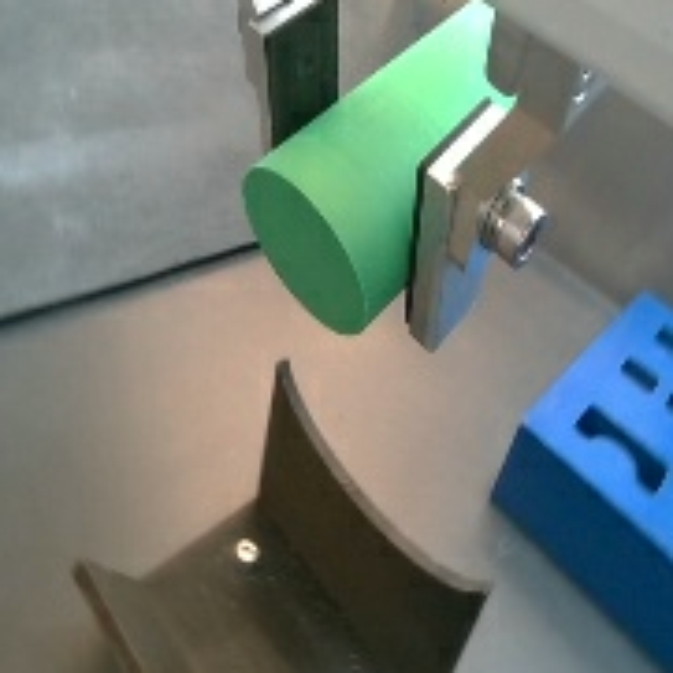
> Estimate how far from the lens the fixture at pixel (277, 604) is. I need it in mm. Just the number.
271
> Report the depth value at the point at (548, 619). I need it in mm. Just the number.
311
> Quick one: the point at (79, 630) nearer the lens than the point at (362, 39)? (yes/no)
Yes
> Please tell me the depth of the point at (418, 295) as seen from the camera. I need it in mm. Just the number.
131
